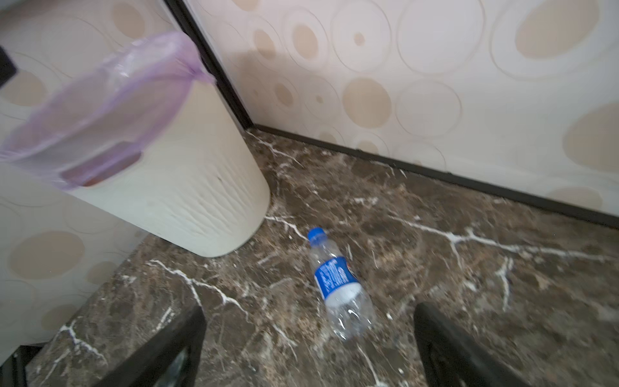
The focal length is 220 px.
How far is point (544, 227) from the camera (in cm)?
30.7
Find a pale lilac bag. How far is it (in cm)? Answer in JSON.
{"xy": [95, 125], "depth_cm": 21.2}
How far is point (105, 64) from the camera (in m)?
0.371
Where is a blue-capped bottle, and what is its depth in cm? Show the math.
Position in the image: (345, 296)
Opposite edges: (318, 287), (353, 276)
Apparent size = √((353 − 318)² + (287 − 276)²) = 37 px
Physical size ≈ 5.1 cm
Distance from the camera = focal length × physical size ÷ apparent size = 220 × 5.1 ÷ 37 = 30.3 cm
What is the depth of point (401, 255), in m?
0.343
